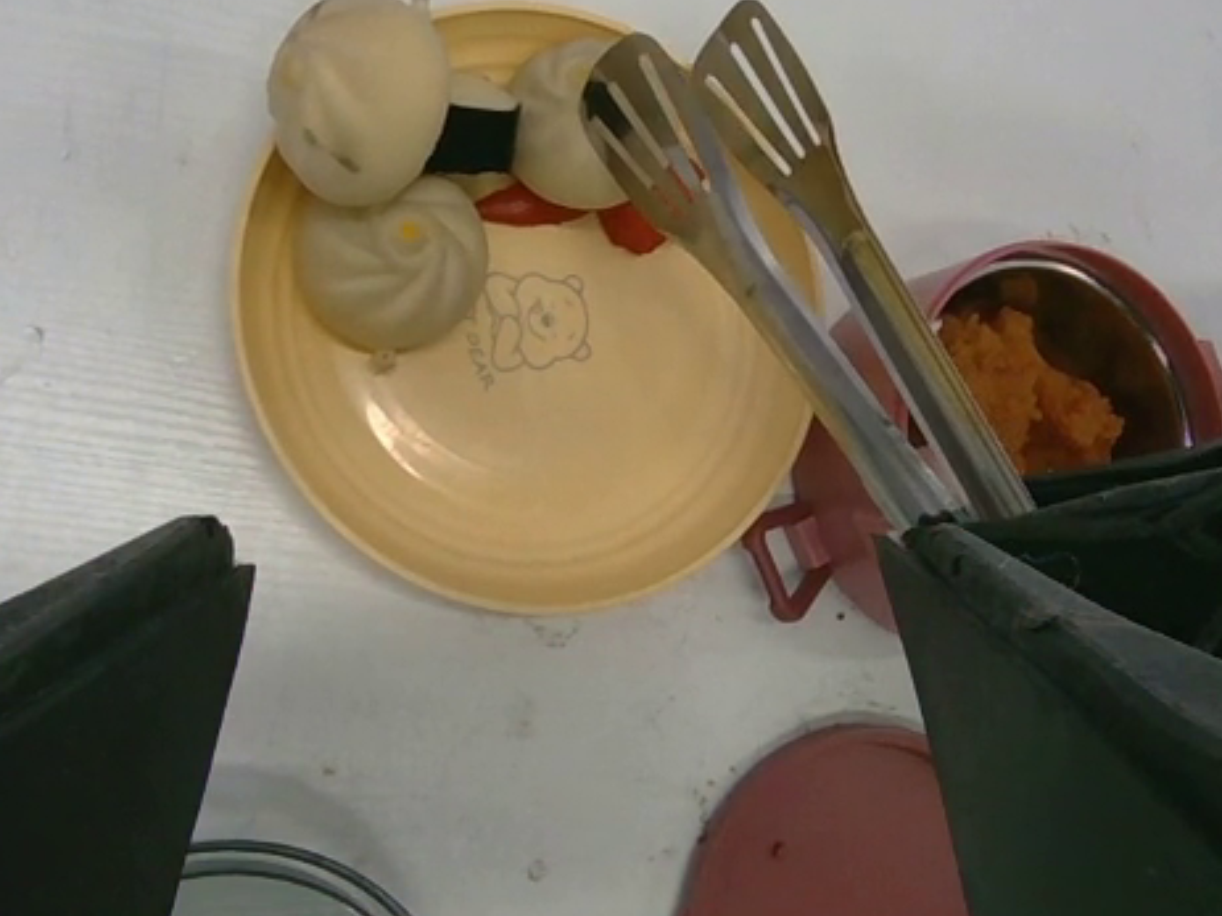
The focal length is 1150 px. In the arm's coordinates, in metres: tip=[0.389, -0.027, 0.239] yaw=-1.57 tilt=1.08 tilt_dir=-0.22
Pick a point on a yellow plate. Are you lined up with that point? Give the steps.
Yellow plate: at (542, 468)
Going straight down, the gripper lands at: (327, 570)
Offset right in the image ≈ 0.068 m
Offset up in the image ≈ 0.035 m
Image right, in the arm's axes = (cos(yaw), sin(yaw)) = (cos(-1.57), sin(-1.57)) = (0.001, -1.000)
Image up, in the arm's axes = (-sin(yaw), cos(yaw)) = (1.000, 0.001)
Move = offset right * image right + offset up * image up = 0.068 * (0.001, -1.000) + 0.035 * (1.000, 0.001) = (0.035, -0.068) m
Goal = tip + move = (0.389, -0.027) + (0.035, -0.068) = (0.424, -0.095) m
Distance to move = sqrt(0.035^2 + (-0.068)^2) = 0.076 m
Lined up (within 0.02 m)? 0.076 >= 0.02, so no
